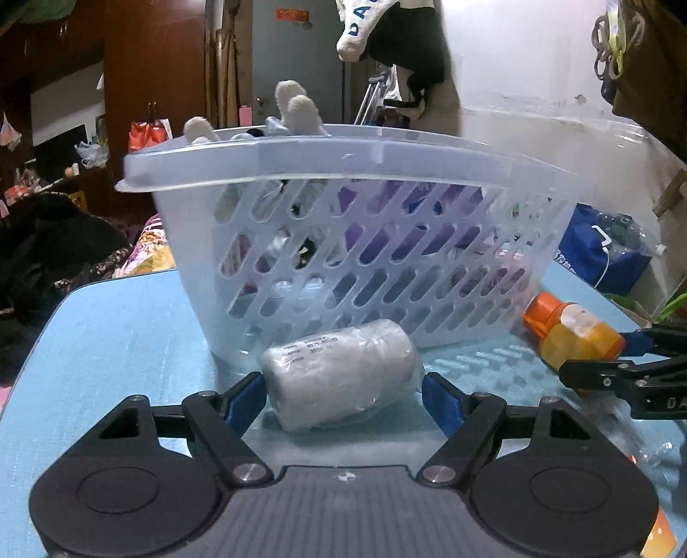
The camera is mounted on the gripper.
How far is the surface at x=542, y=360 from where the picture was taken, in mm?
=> 197
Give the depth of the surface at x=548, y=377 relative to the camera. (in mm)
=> 183
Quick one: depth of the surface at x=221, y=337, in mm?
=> 171
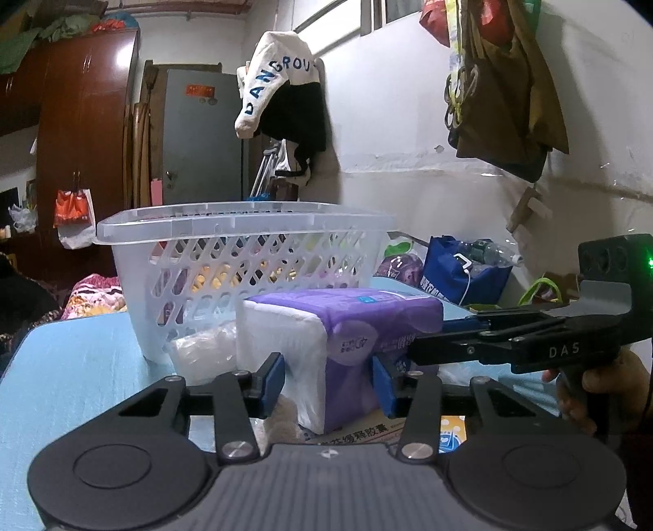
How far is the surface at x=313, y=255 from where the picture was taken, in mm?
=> 263
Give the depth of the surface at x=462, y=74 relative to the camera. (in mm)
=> 468
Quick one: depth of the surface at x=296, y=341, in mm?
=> 137
